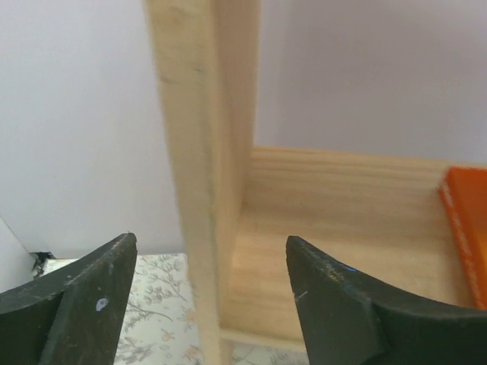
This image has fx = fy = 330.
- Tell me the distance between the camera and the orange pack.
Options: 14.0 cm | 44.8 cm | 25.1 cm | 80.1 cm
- 25.1 cm
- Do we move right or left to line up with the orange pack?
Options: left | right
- right
